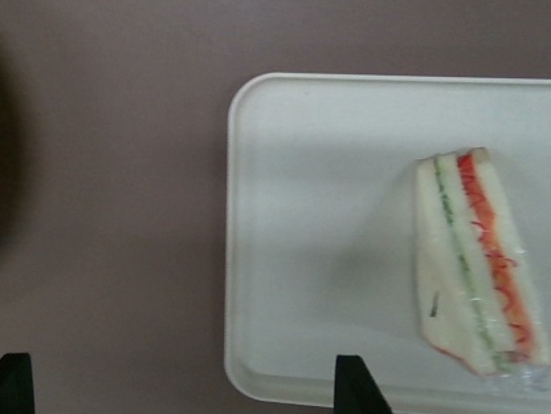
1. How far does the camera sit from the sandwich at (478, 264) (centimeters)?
Depth: 31.5 centimeters.
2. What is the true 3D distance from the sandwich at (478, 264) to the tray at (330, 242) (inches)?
That's roughly 4.3 inches.
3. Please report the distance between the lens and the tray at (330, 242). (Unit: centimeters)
39.2 centimeters.
